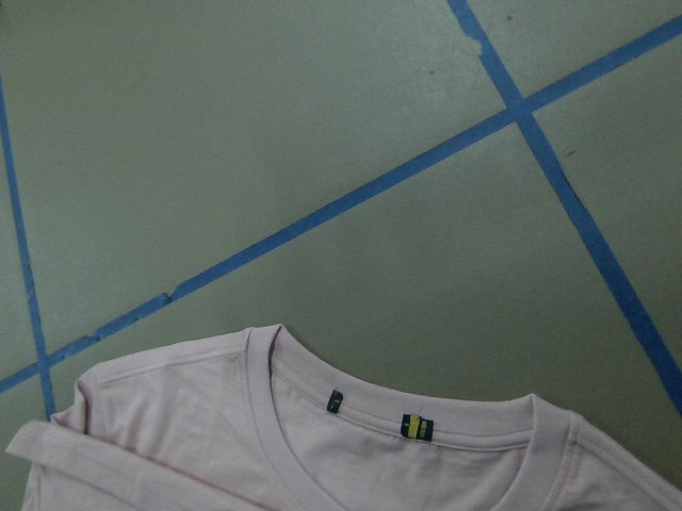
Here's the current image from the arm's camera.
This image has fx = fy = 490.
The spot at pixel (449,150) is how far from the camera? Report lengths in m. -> 0.300 metres
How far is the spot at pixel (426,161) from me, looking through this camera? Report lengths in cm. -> 30.4 centimetres
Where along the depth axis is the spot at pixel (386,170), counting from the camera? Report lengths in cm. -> 31.3 centimetres
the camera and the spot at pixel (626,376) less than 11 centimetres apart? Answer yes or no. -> No
